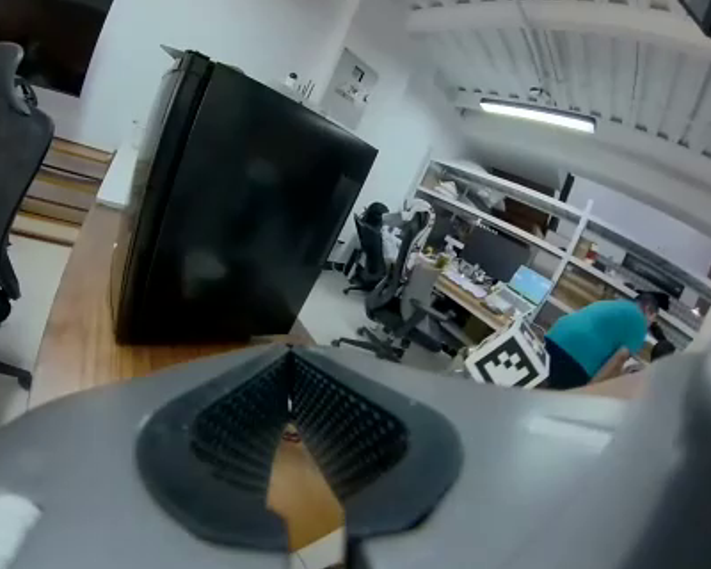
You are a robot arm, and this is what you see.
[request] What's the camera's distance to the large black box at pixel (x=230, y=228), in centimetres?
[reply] 37.3 cm or so.
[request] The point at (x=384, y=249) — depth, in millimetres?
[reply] 2638 mm or so.
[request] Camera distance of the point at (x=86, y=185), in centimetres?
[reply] I'd say 110.4 cm.
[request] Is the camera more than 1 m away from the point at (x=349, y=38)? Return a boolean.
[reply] True
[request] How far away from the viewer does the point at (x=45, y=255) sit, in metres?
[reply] 0.943 m.
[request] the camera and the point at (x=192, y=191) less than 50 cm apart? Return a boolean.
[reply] True
